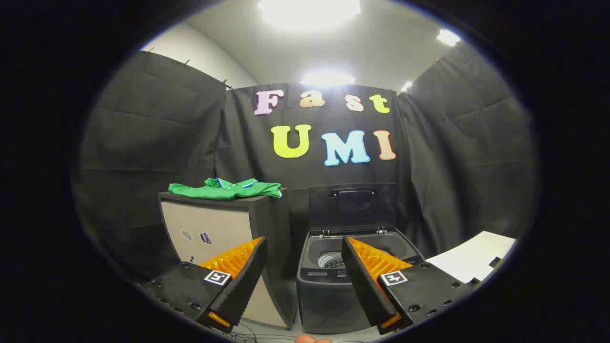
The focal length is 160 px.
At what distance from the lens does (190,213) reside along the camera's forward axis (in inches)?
12.14

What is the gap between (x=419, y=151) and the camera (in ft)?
3.35

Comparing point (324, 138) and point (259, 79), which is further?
point (259, 79)

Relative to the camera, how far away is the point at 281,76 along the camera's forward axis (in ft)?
7.75

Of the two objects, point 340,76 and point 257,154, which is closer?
point 257,154

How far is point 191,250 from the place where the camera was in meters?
0.32

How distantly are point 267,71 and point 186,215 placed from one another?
3.06m

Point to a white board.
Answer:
(472,259)

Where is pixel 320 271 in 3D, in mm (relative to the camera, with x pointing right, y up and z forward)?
(33, -283, 341)

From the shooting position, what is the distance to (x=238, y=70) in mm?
1710

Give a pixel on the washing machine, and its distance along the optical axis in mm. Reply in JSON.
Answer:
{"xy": [333, 286], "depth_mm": 281}

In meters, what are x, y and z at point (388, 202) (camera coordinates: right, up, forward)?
(0.318, -0.109, 0.555)

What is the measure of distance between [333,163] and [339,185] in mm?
618

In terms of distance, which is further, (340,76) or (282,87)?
(340,76)

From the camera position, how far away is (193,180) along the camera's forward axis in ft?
2.83

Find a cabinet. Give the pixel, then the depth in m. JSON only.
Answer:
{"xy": [214, 233], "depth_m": 0.300}

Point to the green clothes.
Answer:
[224,188]

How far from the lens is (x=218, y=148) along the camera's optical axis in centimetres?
107.9

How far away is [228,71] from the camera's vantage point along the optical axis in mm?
1474

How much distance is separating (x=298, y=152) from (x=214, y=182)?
767 mm

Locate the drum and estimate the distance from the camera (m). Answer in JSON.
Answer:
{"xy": [333, 259], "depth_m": 0.537}

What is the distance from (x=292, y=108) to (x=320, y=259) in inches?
51.66
